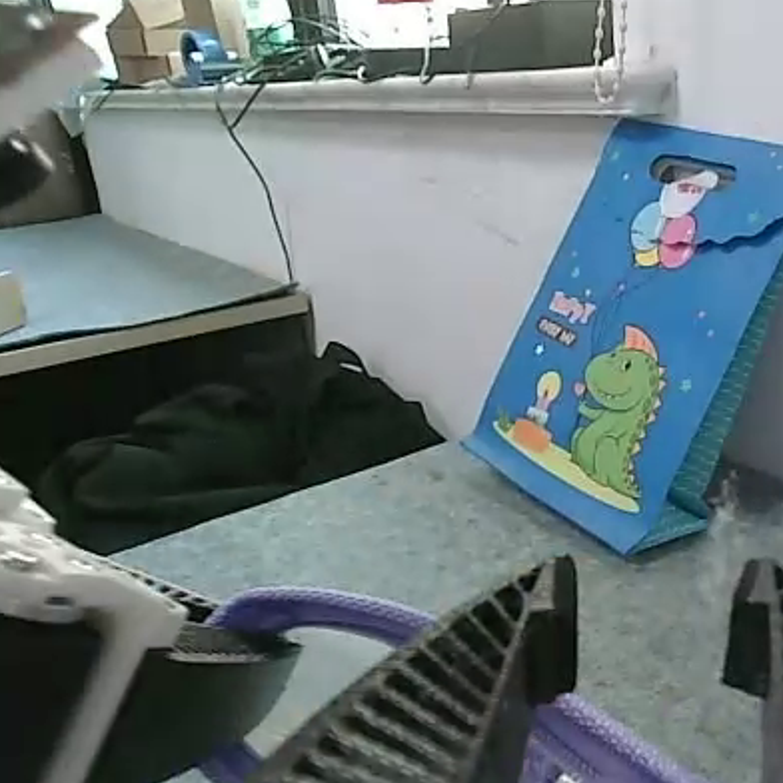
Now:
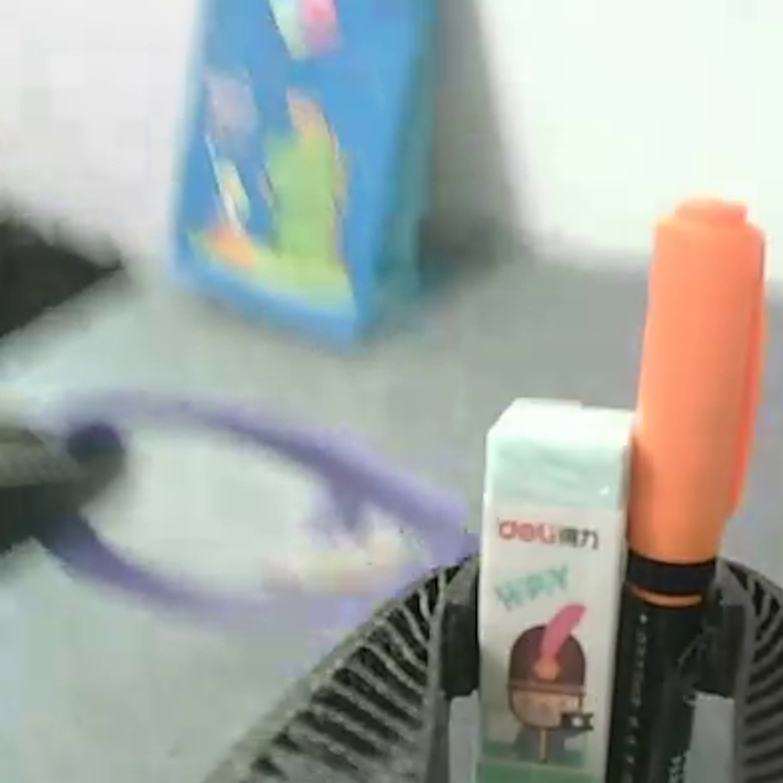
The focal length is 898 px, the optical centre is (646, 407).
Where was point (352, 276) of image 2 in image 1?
[642, 498]
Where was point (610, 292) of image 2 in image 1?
out of view
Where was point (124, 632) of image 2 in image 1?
out of view
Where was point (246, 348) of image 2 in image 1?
[520, 551]
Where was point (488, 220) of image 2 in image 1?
out of view
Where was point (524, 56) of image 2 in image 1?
out of view
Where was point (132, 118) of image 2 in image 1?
[474, 313]
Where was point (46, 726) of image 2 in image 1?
out of view
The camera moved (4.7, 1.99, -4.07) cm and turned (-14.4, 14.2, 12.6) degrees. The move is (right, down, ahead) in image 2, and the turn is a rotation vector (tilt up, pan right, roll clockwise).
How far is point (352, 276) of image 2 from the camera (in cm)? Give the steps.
Match in image 1: (642, 498)
Lens distortion: small
Without the rotation = (642, 498) rotated by (14.4, -14.2, -12.6) degrees = (410, 295)
Shift in x = 410 - 352 = 58 px
Pixels from centre = 410 - 646 = -236 px
Depth = (focal length · move right - pixels from centre · move ahead) / shift = (898 · 4.7 - (-236) · (-4.07)) / 58 = (4220.6 - 960.52) / 58 = 3260.08 / 58 = 56.2 cm
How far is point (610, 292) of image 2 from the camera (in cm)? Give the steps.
Match in image 1: out of view, so can't triangulate
Depth by eye ≈ 59.1 cm
